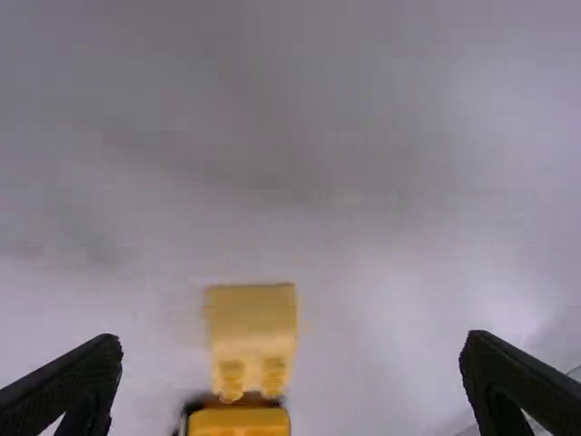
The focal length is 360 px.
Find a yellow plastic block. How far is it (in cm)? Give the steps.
Position in the image: (251, 318)
Edges: (210, 344), (296, 342)
Apparent span = sqrt((296 - 210)^2 + (344 - 342)^2) = 86 px
Actual span: about 3.2 cm
Depth = focal length * actual span / apparent span = 360 * 3.2 / 86 = 13.4 cm
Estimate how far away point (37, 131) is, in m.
0.086
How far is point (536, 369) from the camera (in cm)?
6.9
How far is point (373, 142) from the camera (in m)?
0.101
